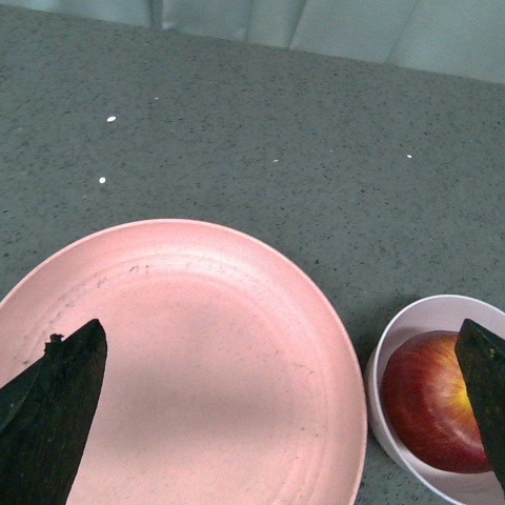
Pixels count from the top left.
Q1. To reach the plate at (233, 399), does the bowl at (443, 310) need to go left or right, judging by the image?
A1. Left

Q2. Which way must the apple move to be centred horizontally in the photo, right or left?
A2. Left

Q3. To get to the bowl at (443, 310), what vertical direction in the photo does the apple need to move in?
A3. Up

